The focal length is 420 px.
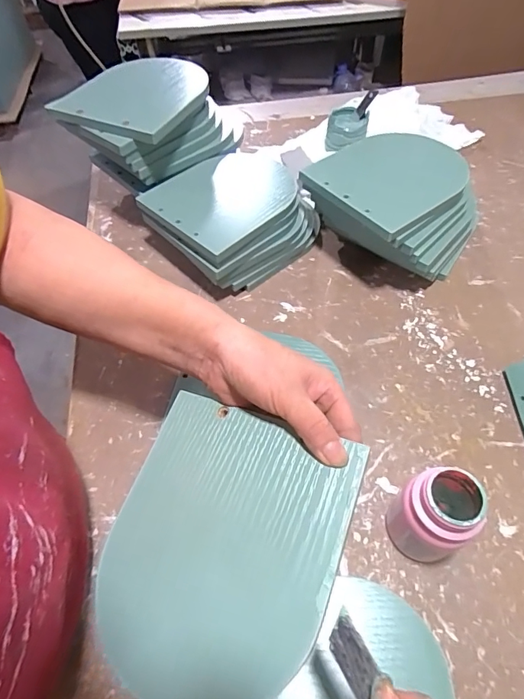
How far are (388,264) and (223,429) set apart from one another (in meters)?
0.357

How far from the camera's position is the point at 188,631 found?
0.240 metres

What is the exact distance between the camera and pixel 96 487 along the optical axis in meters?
0.393

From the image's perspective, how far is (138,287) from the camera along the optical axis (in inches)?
11.89

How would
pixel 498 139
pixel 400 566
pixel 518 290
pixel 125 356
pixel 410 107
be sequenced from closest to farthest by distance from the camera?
pixel 400 566, pixel 125 356, pixel 518 290, pixel 498 139, pixel 410 107

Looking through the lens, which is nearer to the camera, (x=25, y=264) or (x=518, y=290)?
(x=25, y=264)

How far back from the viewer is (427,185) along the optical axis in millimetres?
517

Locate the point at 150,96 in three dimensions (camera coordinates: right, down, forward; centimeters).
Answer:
(-16.3, -37.0, 61.8)

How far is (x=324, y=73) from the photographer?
1688mm

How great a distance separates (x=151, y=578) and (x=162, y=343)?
153mm

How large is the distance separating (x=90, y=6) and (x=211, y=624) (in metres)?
2.191

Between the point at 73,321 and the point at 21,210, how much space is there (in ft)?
0.296

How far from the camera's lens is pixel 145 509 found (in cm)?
27.7

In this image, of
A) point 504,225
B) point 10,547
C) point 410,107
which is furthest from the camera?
point 410,107

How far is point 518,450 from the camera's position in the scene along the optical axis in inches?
16.13

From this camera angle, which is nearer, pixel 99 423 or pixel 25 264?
pixel 25 264

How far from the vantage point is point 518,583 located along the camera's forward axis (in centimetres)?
34.5

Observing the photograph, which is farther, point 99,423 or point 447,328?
point 447,328

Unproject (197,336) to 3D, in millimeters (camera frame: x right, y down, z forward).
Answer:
(-44, -9, 292)

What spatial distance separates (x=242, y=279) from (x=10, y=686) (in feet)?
1.351

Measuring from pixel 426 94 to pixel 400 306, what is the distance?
544mm

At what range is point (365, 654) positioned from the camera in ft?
0.698

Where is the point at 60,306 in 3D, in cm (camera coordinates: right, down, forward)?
(-14.9, -3.2, 31.1)
